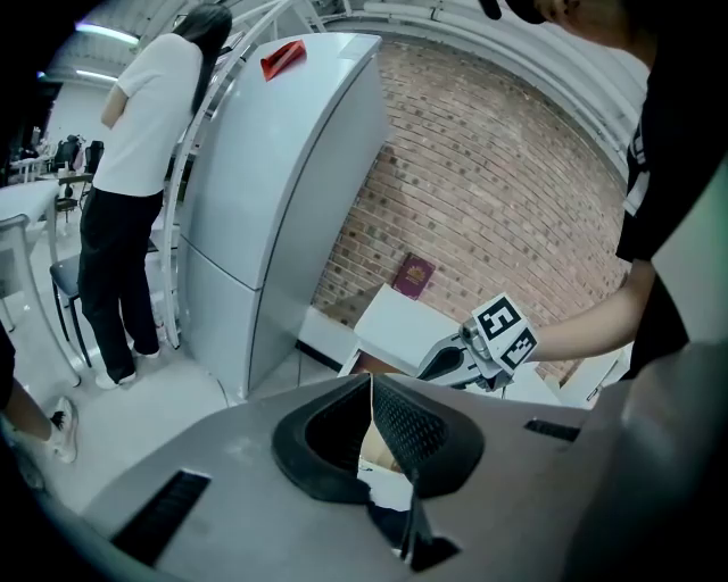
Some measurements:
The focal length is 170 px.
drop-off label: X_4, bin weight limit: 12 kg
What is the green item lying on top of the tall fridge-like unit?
The item on top of the unit is red, not green, and looks like a packet or folded piece of material.
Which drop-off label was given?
X_4
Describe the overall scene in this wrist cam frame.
A fisheye view of an indoor workspace with a tall pale fridge-like unit next to a brick-patterned wall. One person in a white top and dark trousers stands on the left, and someone in a dark top reaches in from the right near a gripper with black-and-white markers. Dark gripper jaws fill the lower middle of the frame.
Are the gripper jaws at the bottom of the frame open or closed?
Closed or nearly closed at the tips
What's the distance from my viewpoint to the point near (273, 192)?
approximately 379 mm
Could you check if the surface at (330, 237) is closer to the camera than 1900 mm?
yes
